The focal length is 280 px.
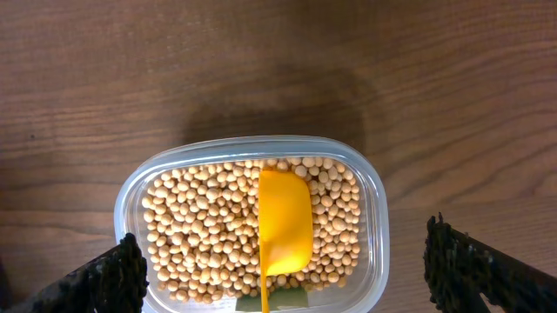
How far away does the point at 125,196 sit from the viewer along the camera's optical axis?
6.44 inches

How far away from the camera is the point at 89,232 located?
0.801ft

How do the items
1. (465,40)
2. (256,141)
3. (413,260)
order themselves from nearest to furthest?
(256,141) < (465,40) < (413,260)

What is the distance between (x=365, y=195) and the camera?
0.171 meters

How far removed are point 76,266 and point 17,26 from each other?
0.670 ft

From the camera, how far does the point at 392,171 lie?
23.2 cm

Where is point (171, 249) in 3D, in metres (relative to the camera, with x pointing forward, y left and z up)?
(0.182, 0.067, -0.061)

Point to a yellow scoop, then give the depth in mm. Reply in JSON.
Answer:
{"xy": [285, 218], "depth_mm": 164}

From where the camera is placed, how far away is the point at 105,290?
0.074 meters

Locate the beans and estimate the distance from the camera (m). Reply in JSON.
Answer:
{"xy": [210, 227], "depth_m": 0.180}

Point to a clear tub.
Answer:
[373,200]

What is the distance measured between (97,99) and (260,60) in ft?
0.449

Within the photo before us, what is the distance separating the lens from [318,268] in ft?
0.616

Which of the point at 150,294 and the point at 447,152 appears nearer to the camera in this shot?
the point at 150,294

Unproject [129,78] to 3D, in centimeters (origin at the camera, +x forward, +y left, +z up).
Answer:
(22.5, 11.8, 6.1)

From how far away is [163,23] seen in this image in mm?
219

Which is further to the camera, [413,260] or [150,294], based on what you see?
[413,260]

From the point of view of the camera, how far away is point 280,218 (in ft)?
0.538

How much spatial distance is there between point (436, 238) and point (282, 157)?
0.306ft

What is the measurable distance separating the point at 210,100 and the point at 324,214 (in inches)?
4.94
